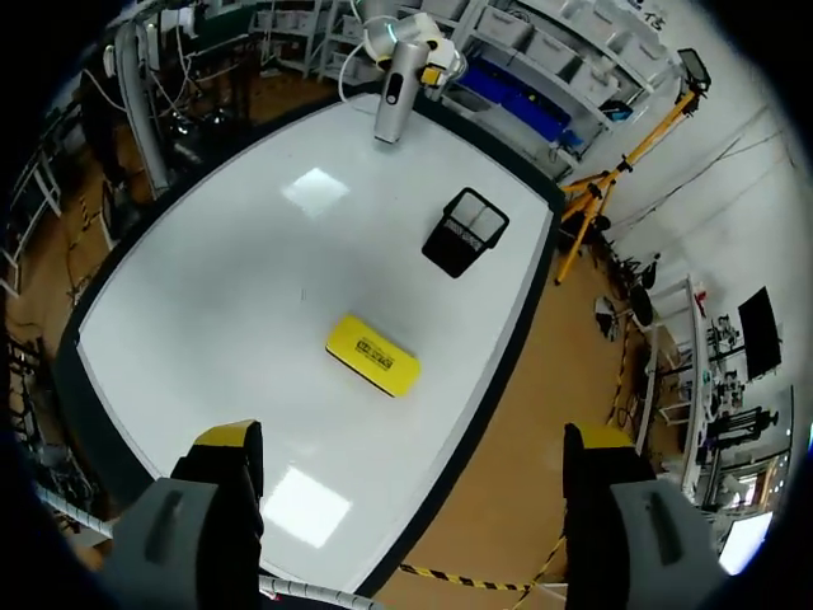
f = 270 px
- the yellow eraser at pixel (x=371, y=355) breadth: 5.0 cm
